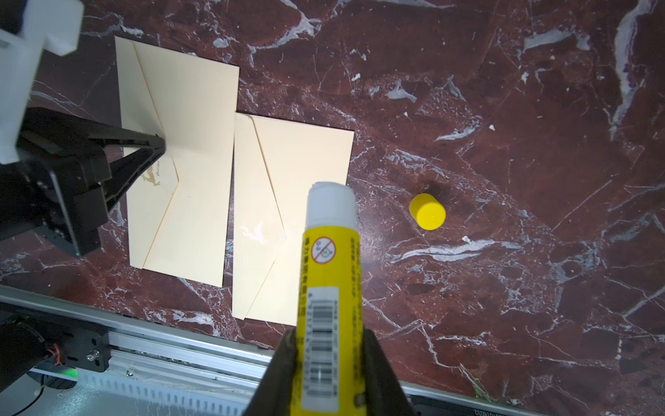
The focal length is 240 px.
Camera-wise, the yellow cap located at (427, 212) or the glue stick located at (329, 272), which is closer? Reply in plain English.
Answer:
Weighing the yellow cap located at (427, 212) against the glue stick located at (329, 272) for camera distance, the nearer is the glue stick.
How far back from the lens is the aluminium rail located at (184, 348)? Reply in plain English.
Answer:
The aluminium rail located at (184, 348) lies at roughly 31.4 cm from the camera.
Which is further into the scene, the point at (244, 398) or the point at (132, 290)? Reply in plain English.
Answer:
Of the point at (244, 398) and the point at (132, 290), the camera is farther from the point at (244, 398).
